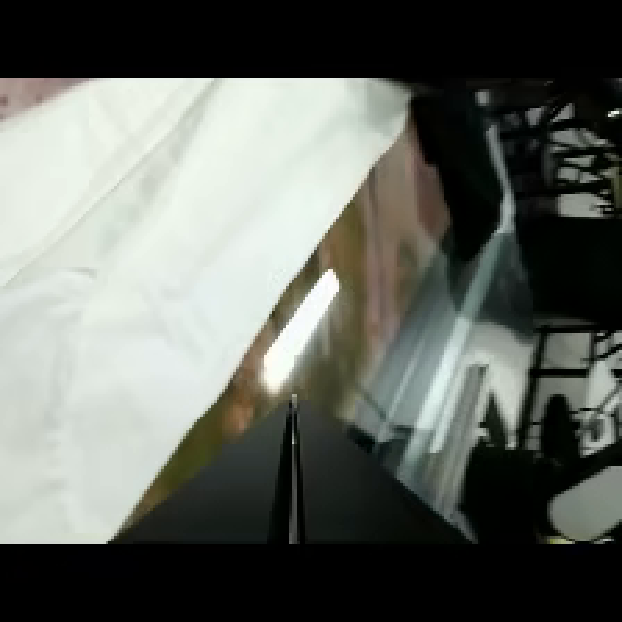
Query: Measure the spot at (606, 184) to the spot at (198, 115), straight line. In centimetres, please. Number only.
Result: 245.7
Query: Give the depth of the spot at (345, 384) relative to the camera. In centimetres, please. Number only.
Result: 56.2
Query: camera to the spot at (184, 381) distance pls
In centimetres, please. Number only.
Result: 38.1
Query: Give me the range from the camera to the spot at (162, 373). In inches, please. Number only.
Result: 14.4
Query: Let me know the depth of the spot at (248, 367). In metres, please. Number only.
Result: 0.441
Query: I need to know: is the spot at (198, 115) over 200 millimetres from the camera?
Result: yes
